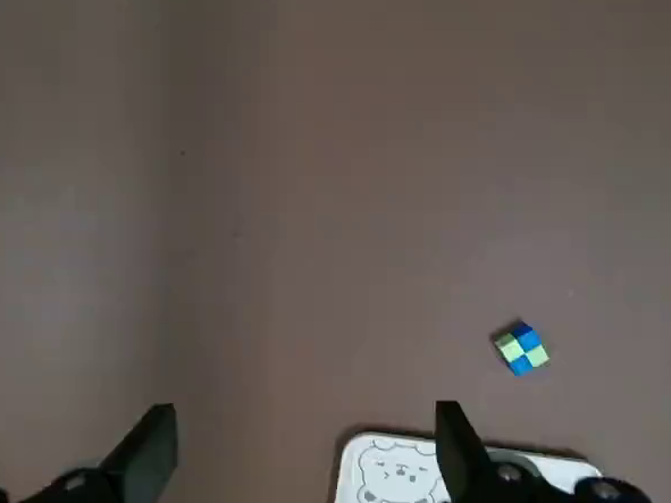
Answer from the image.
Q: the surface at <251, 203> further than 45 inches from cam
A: no
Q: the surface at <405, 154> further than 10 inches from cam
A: yes
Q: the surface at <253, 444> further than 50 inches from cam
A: no
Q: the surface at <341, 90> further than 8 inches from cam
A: yes
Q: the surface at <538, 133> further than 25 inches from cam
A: no
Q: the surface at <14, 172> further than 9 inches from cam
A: yes
